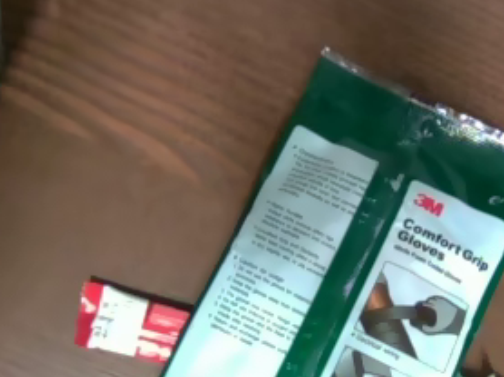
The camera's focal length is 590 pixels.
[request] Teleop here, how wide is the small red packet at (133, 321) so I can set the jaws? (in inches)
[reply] 1.2 in
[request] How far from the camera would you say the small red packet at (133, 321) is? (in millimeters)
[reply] 304 mm
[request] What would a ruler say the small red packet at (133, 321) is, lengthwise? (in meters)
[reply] 0.052 m
